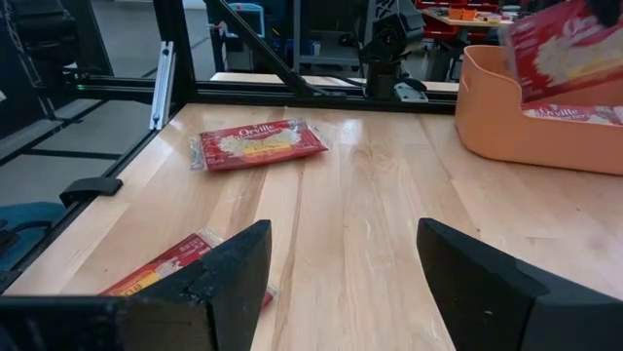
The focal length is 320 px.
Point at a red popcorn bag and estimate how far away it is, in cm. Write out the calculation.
Location: (274, 141)
Edges: (192, 154), (320, 135)
Span in the image = sqrt((320 - 192)^2 + (154 - 135)^2) = 129 px
Actual span ≈ 17.6 cm
Depth = focal length * actual span / span in the image = 320 * 17.6 / 129 = 43.7 cm
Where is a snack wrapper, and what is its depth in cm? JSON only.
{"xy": [201, 240], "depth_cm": 28.7}
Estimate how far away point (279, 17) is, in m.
2.301
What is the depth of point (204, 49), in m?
3.463
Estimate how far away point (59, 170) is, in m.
1.793
